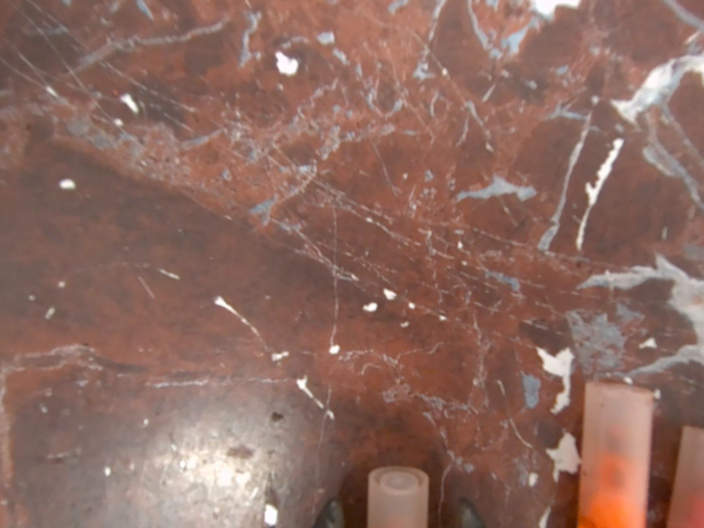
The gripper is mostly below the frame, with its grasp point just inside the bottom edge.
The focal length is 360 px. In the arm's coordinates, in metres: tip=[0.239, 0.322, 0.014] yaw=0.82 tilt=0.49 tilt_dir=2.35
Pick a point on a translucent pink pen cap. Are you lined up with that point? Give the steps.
Translucent pink pen cap: at (617, 404)
Spot straight below the gripper: (389, 516)
Gap right in the picture ≈ 0.059 m
Gap up in the picture ≈ 0.028 m
Picture right, in the arm's axes = (cos(yaw), sin(yaw)) = (cos(0.82), sin(0.82)) = (0.682, 0.731)
Picture up, in the arm's axes = (-sin(yaw), cos(yaw)) = (-0.731, 0.682)
Move = gap right × picture right + gap up × picture up = 0.059 × (0.682, 0.731) + 0.028 × (-0.731, 0.682) = (0.020, 0.062) m
Goal = tip + move = (0.239, 0.322) + (0.020, 0.062) = (0.259, 0.384) m
Length of the move = √(0.020² + 0.062²) = 0.065 m
Lined up (within 0.02 m)? 0.065 ≥ 0.02, so no
